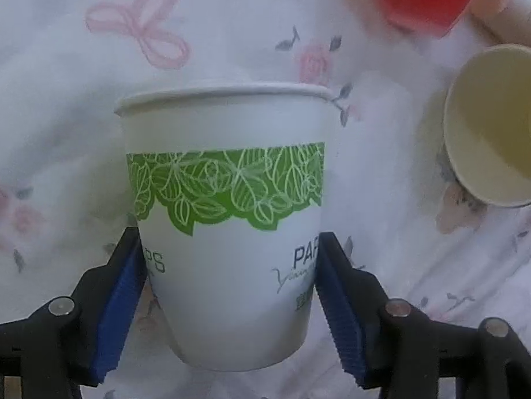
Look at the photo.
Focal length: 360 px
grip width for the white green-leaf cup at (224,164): 5.2 centimetres
